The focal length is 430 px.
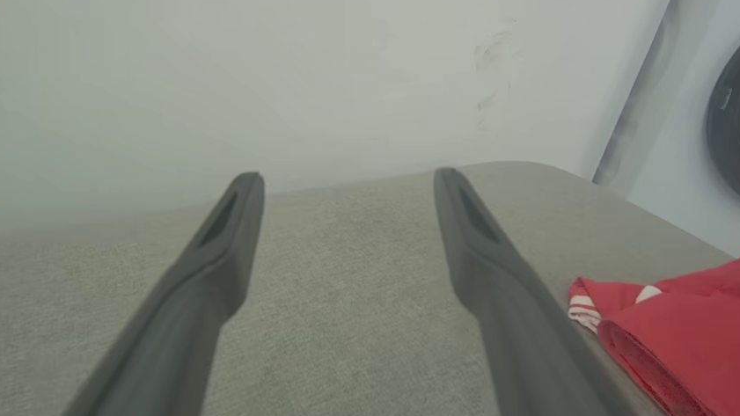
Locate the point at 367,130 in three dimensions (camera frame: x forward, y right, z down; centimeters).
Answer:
(63.4, -0.4, -11.7)

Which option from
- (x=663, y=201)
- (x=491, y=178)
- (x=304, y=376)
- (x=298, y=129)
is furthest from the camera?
(x=663, y=201)

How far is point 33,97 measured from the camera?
392 millimetres

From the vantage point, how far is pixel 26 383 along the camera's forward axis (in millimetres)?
201

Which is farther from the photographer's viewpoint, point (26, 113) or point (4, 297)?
point (26, 113)

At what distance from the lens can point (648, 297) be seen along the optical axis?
31.0 cm

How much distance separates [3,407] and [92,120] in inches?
12.74

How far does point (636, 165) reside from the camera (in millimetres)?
999

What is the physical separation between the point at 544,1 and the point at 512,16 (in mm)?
74

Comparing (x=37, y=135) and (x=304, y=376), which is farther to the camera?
(x=37, y=135)

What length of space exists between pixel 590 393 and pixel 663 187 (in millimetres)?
1154

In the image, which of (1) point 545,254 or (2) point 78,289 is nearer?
(2) point 78,289

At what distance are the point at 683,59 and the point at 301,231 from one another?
934mm

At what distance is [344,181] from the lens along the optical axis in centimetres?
65.6

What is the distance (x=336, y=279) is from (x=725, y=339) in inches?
9.92

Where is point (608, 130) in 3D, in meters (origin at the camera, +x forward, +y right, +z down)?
(1.029, 0.583, -0.189)

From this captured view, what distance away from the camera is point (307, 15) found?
0.495 metres

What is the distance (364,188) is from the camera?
1.458ft

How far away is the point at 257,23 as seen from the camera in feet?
1.541

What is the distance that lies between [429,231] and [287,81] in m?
0.280

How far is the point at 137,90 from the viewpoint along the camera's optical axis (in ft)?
1.438

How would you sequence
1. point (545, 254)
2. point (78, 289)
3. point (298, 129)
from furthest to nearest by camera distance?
point (298, 129)
point (545, 254)
point (78, 289)

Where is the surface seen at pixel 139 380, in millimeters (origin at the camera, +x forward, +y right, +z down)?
(62, -32, 24)
